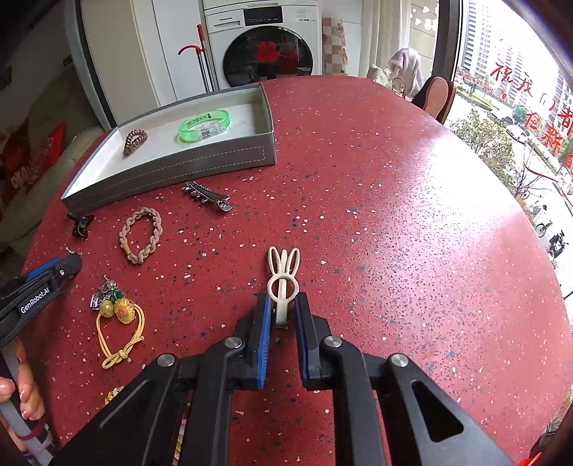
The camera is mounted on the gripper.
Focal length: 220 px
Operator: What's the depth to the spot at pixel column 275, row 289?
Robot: Approximately 13.7 cm.
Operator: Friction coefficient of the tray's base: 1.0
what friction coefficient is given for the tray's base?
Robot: The tray's base has a friction coefficient of 1.0.
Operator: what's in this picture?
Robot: A gripper reaches toward a cream hair clip with two loops, with hair ties, other clips and a tray nearby.
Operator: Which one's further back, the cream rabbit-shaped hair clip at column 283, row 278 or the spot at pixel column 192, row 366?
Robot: The cream rabbit-shaped hair clip at column 283, row 278.
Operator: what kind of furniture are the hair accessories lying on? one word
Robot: table
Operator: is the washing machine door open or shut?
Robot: shut
